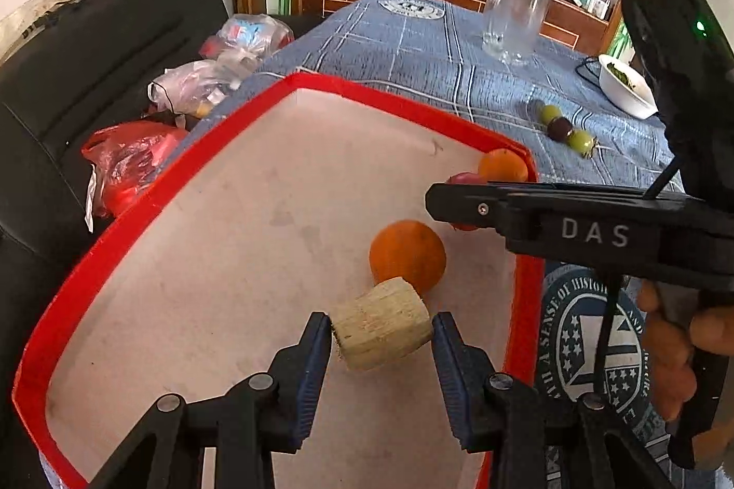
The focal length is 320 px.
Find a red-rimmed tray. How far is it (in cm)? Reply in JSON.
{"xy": [111, 230], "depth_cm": 11.9}
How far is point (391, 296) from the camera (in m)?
0.116
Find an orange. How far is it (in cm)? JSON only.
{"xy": [408, 255], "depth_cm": 14.2}
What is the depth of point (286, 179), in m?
0.193
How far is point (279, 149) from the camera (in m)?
0.208
